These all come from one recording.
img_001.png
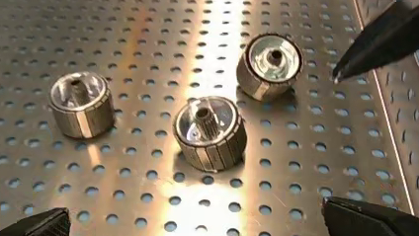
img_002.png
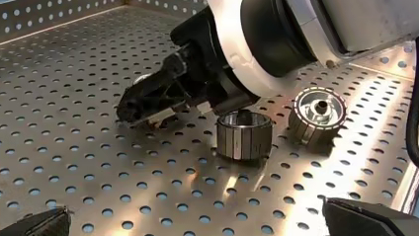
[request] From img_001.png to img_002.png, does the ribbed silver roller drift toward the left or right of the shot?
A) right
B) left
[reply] A) right
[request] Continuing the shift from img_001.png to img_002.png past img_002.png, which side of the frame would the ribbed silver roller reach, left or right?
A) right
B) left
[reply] A) right
